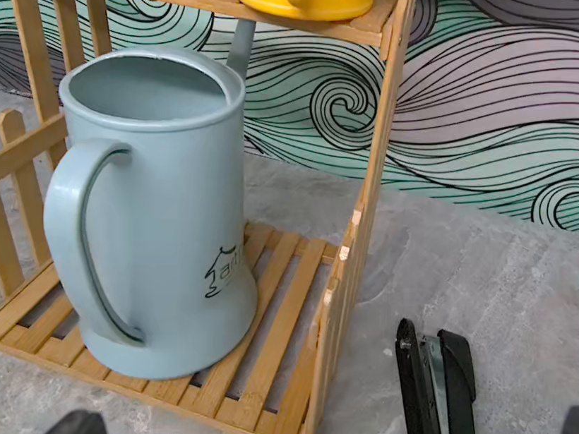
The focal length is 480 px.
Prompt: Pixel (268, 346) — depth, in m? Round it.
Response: 0.42

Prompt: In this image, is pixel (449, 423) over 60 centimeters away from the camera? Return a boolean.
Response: False

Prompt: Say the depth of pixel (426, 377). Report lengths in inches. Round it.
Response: 16

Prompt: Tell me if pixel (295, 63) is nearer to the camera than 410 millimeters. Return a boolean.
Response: False

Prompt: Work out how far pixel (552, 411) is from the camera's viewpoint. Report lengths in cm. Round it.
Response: 41

